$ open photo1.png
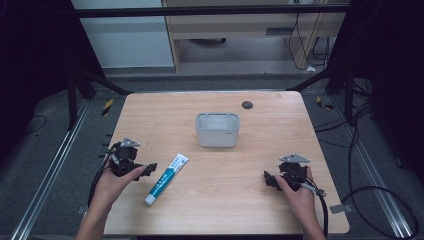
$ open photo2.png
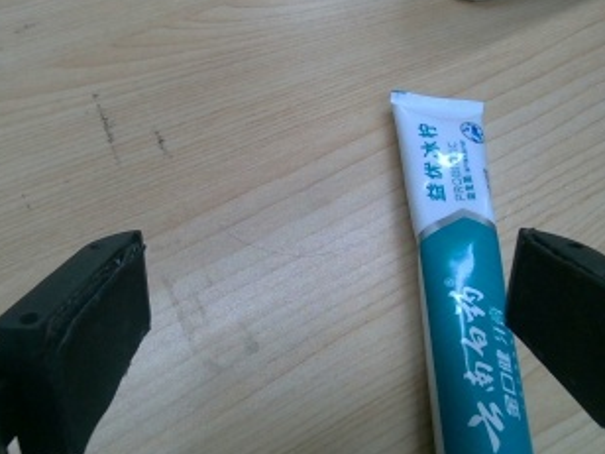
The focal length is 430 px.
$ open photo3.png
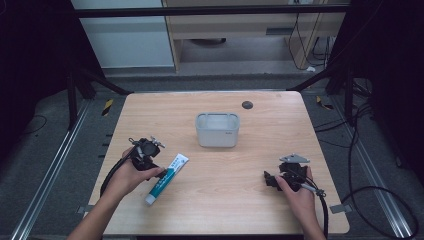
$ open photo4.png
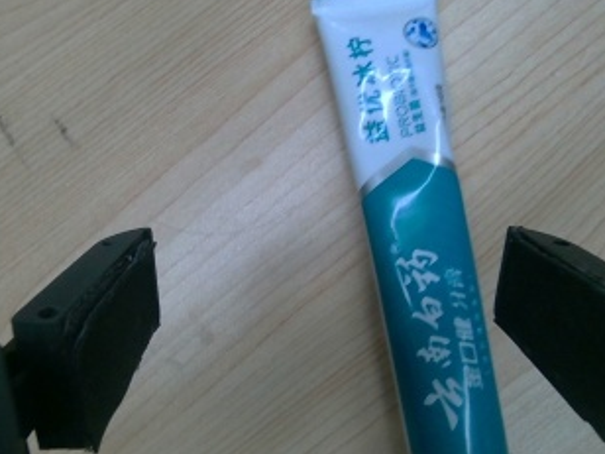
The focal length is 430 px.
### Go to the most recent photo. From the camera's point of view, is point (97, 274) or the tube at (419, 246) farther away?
tube at (419, 246)

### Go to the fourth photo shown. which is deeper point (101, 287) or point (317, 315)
point (317, 315)

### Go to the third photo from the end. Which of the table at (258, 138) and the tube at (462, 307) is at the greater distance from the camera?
table

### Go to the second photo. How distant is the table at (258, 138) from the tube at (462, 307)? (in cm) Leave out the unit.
11.4

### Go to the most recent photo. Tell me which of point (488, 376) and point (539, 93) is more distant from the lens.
point (539, 93)

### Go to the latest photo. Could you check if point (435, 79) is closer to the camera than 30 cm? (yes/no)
yes

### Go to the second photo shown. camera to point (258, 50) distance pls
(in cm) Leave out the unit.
21.7

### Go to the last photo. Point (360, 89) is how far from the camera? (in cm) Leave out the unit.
14.8

